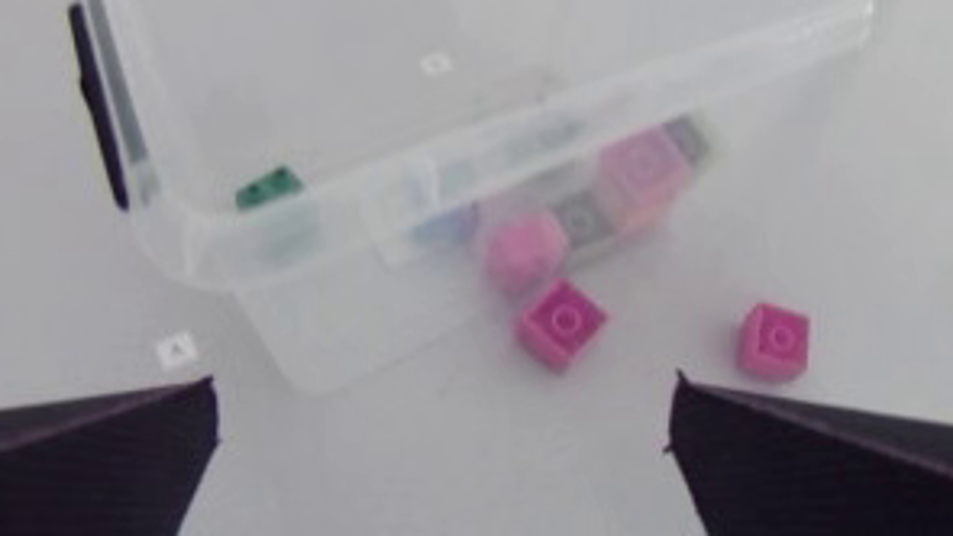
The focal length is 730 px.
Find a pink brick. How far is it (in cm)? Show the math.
Pixel: (560, 324)
Edges: (532, 354), (583, 295)
Apparent size = sqrt((583 - 532)**2 + (354 - 295)**2) = 78 px
Physical size ~ 3.8 cm
Depth = focal length * physical size / apparent size = 730 * 3.8 / 78 = 35.6 cm
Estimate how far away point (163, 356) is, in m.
0.33
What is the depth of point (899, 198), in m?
0.42
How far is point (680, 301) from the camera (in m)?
0.37
